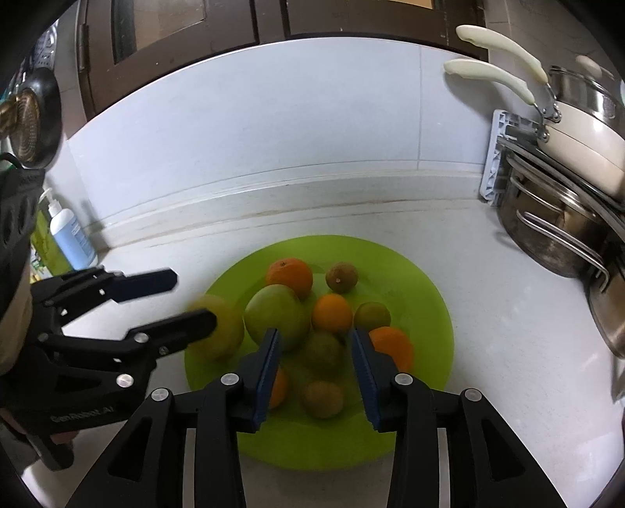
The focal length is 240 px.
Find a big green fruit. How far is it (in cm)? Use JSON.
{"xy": [276, 306], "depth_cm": 16.1}
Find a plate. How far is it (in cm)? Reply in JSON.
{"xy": [291, 440], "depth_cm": 12.4}
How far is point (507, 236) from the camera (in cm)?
26.8
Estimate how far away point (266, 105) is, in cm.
25.3
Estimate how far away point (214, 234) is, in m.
0.329
